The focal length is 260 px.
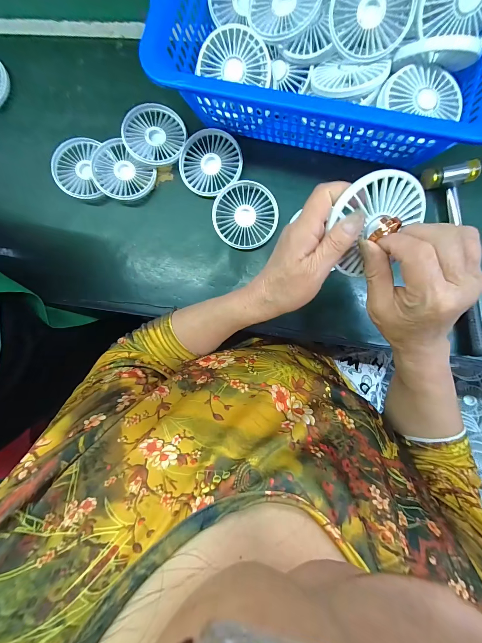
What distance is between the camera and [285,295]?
22.4 centimetres

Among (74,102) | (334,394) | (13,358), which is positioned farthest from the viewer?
(74,102)

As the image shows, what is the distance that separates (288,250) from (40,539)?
23.9 centimetres

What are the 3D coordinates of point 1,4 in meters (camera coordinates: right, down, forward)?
(-0.743, -0.985, 0.804)

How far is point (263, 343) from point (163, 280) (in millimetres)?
181

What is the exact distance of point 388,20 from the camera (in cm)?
28.6

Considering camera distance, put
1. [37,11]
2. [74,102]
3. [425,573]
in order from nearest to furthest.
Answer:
[425,573] → [74,102] → [37,11]

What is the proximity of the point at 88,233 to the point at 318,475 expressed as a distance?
428 mm

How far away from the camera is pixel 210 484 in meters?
0.172

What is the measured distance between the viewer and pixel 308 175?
0.376m

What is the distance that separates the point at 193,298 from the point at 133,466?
24.6cm

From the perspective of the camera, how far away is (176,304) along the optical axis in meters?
0.381

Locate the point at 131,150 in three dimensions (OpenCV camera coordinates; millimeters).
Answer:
(-153, -241, 365)

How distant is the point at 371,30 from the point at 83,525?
1.688 feet

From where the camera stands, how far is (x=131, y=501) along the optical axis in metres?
0.158

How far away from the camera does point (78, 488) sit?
159 millimetres

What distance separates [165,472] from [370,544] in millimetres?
146

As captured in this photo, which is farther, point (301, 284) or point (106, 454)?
point (301, 284)

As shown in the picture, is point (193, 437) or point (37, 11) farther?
point (37, 11)

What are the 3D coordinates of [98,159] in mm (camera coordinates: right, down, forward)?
(-206, -234, 374)

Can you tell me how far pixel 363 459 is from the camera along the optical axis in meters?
0.225

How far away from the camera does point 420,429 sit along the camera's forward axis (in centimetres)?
28.1

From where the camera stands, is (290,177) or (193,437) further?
(290,177)
